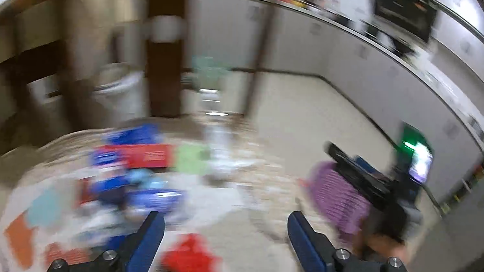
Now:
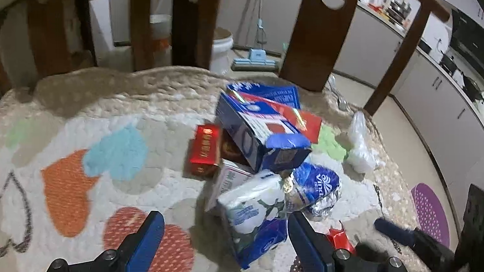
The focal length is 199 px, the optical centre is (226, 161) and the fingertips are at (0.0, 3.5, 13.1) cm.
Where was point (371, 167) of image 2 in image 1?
[228, 173]
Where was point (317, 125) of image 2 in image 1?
[168, 151]
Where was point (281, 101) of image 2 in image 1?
[134, 141]
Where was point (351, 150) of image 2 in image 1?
[208, 162]
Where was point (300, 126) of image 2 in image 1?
[149, 159]
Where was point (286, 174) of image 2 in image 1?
[123, 204]
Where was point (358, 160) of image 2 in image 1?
[212, 170]
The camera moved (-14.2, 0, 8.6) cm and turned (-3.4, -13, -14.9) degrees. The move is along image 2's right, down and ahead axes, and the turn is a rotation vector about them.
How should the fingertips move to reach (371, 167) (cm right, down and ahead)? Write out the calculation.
Match in image 1: (228, 173)
Lens distortion: too large to triangulate
Estimated depth ≈ 23.8 cm
Right of the camera ≈ 21.5 cm
Down from the camera ≈ 1.0 cm
From the fingertips = (right, down, depth) - fingertips = (21.5, 1.0, 23.8) - (0.0, 3.5, 13.1) = (21.5, -2.5, 10.7) cm
Between the fingers? no
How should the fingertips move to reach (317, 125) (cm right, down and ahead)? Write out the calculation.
Match in image 1: (168, 151)
Lens distortion: too large to triangulate
Estimated depth ≈ 26.1 cm
Right of the camera ≈ 13.1 cm
Down from the camera ≈ -5.1 cm
From the fingertips = (right, down, depth) - fingertips = (13.1, -5.1, 26.1) - (0.0, 3.5, 13.1) = (13.1, -8.6, 13.0) cm
Between the fingers? no
